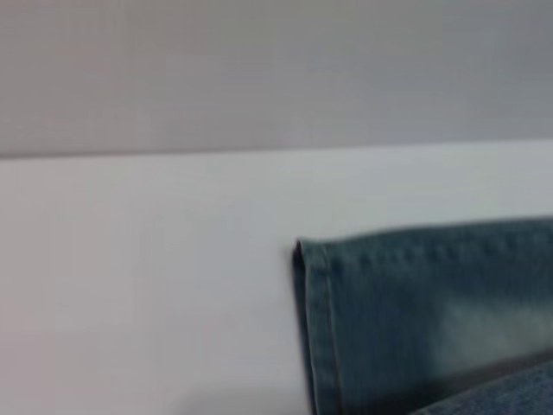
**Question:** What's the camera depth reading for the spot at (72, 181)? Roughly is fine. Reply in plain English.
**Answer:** Maybe 43 centimeters.

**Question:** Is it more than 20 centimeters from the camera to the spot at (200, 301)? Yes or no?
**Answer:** Yes

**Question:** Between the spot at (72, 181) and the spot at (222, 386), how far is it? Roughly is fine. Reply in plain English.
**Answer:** Around 22 centimeters.

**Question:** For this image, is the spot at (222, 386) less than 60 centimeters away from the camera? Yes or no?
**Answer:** Yes

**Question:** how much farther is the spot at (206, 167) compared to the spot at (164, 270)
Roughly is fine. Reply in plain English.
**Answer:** Looks like 8 centimeters.

